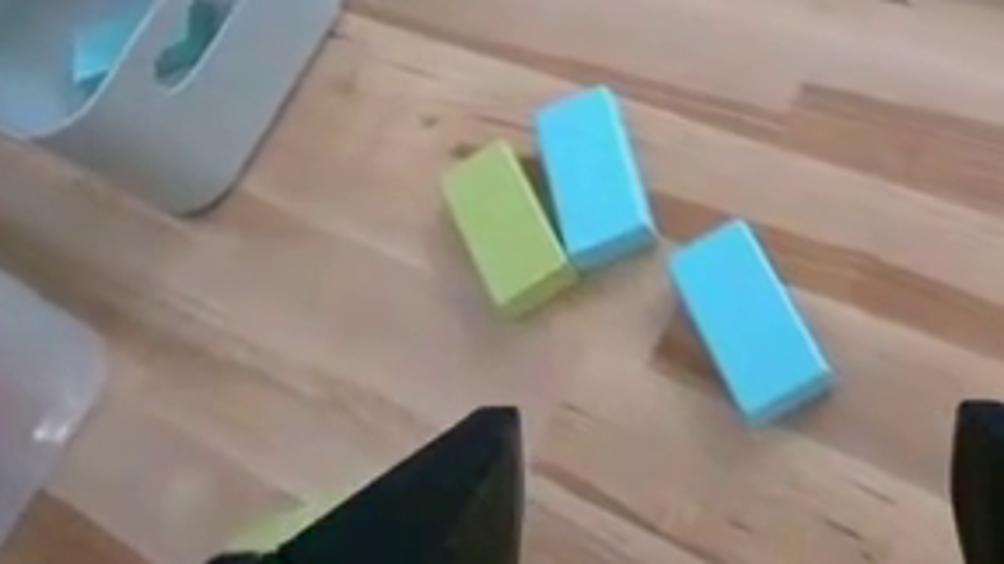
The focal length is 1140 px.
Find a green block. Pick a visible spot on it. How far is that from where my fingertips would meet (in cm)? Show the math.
Where the fingertips would meet: at (755, 449), depth ~ 10.9 cm
Green block: at (508, 229), depth ~ 39.5 cm
Forward = object depth - fingertip depth = 39.5 - 10.9 = 28.6 cm
Right of the fingertips ~ -5.8 cm
Down from the fingertips ~ -2.8 cm
Distance = sqrt(forward**2 + right**2 + down**2) = sqrt(28.6**2 + (-5.8)**2 + (-2.8)**2) = 29.3 cm
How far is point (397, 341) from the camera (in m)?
0.41
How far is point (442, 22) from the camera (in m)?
0.46
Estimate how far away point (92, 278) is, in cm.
46.7
